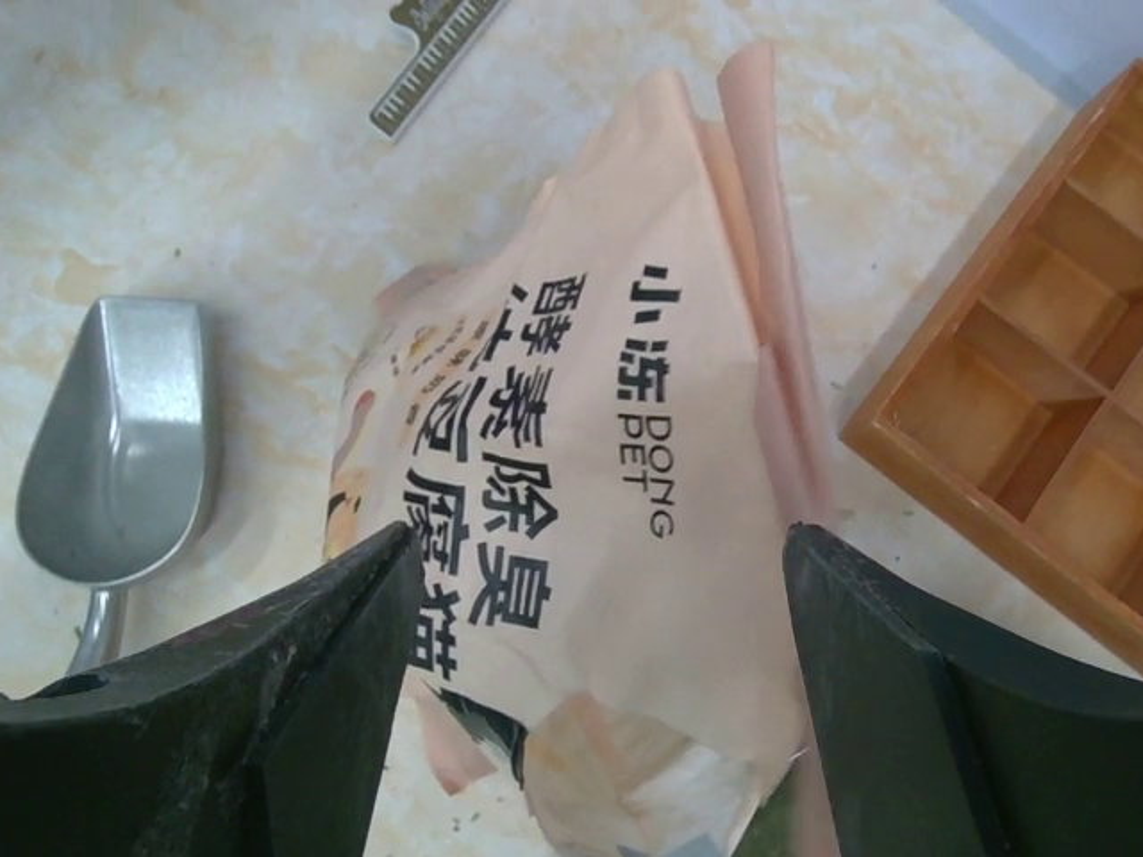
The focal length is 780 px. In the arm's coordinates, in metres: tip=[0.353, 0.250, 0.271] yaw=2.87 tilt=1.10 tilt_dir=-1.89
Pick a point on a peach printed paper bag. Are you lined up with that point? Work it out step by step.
Peach printed paper bag: pixel (583, 429)
Where the gripper would land, going straight down: (601, 549)
Gap right in the image ≈ -0.004 m
Gap up in the image ≈ 0.027 m
Image right, in the arm's axes = (cos(yaw), sin(yaw)) = (cos(2.87), sin(2.87)) = (-0.963, 0.268)
Image up, in the arm's axes = (-sin(yaw), cos(yaw)) = (-0.268, -0.963)
Move = gap right · image right + gap up · image up = -0.004 · (-0.963, 0.268) + 0.027 · (-0.268, -0.963) = (-0.003, -0.027) m
Target = tip + move = (0.353, 0.250) + (-0.003, -0.027) = (0.350, 0.223) m
Length of the move = √((-0.003)² + (-0.027)²) = 0.027 m
Lined up (within 0.02 m)? 0.027 ≥ 0.02, so no
